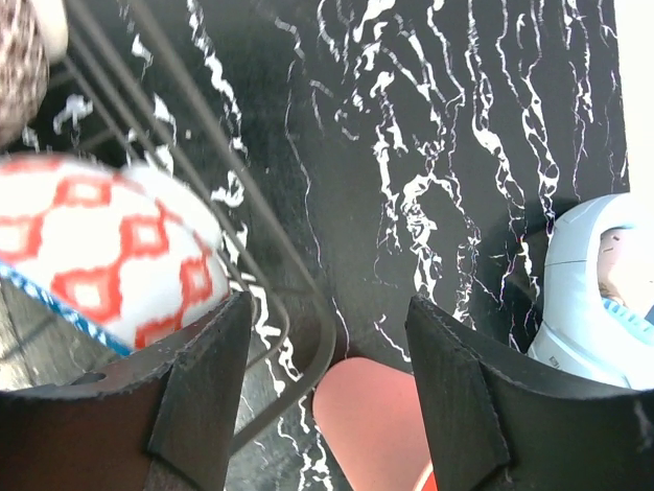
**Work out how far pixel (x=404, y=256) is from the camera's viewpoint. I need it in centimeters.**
30

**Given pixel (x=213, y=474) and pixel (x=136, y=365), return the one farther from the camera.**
pixel (x=213, y=474)

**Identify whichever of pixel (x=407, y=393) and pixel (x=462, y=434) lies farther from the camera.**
pixel (x=407, y=393)

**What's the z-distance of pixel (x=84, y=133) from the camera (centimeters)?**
21

